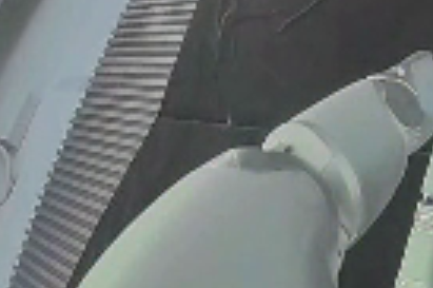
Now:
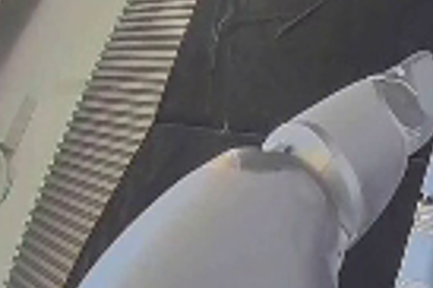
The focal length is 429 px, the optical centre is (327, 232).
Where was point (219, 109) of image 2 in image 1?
[222, 103]
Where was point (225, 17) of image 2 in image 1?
[228, 12]
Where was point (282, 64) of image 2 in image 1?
[286, 59]
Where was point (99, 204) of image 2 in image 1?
[103, 200]
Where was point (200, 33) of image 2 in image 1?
[203, 28]
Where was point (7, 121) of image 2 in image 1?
[11, 119]
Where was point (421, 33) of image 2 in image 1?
[422, 30]
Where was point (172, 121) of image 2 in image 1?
[175, 117]
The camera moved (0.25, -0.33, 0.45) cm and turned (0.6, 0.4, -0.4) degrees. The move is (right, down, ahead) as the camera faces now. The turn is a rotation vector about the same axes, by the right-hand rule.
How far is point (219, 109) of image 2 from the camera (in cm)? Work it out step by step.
Match in image 1: (222, 103)
Lens distortion: too large to triangulate
Estimated depth ≈ 107.5 cm
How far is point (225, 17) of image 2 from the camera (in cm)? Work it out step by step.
Match in image 1: (228, 12)
Lens distortion: too large to triangulate
Estimated depth ≈ 118.8 cm
